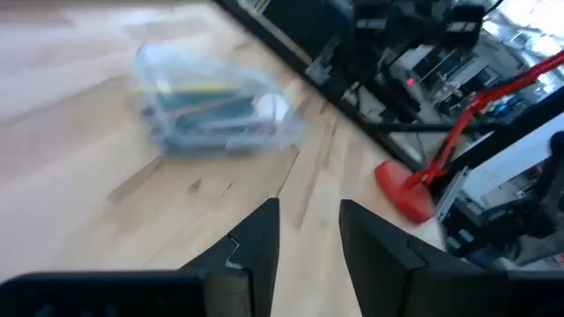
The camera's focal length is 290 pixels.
What distance is pixel x=297, y=212 from the camera at?
Answer: 0.365 m
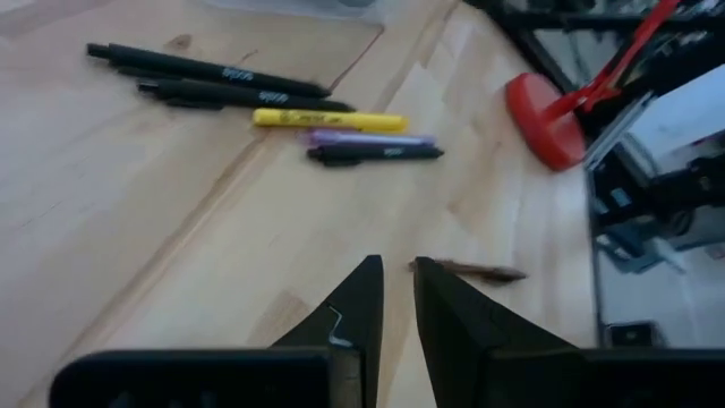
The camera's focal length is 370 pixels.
What distance is pixel x=424, y=264 from the camera at?
Answer: 0.099 m
